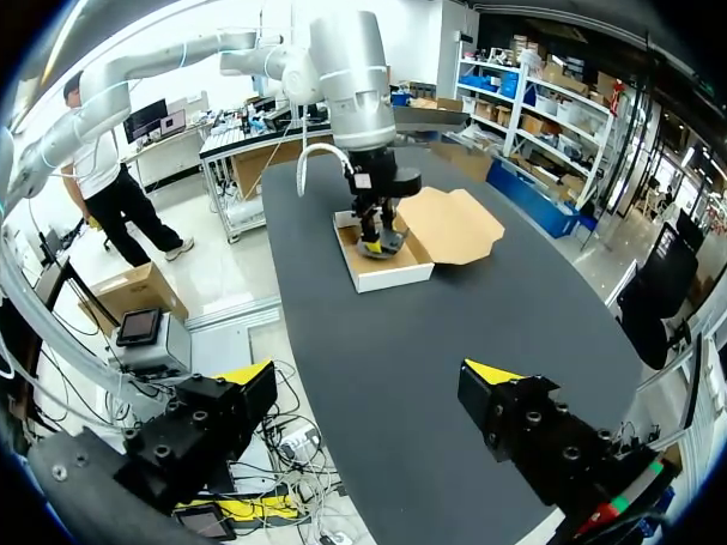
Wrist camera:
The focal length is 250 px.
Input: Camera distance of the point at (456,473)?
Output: Roughly 23.0 cm.
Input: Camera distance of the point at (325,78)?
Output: Roughly 27.8 cm.
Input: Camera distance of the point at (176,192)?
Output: Roughly 244.9 cm.
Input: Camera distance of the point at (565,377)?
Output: Roughly 30.7 cm.
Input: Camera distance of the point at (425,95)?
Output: Roughly 292.3 cm.
